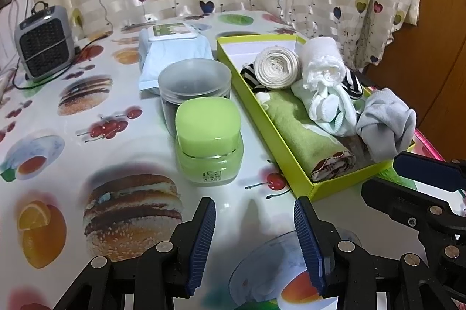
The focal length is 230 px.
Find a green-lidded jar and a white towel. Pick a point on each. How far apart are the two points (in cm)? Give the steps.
Green-lidded jar: pixel (209, 144), depth ~ 15.2 cm
White towel: pixel (386, 124), depth ~ 17.6 cm
Gap in the image plane ~ 14.8 cm
Depth gap = 17.6 - 15.2 = 2.4 cm
Straight-line distance = sqrt(gap in the image plane**2 + depth gap**2) = sqrt(14.8**2 + 2.4**2) = 15.0 cm
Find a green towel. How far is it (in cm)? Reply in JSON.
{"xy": [322, 157], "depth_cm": 17.6}
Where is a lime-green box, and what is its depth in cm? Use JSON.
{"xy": [236, 52], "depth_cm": 35.2}
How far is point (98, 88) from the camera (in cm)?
27.3
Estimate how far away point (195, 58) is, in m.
0.221
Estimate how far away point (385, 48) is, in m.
0.845
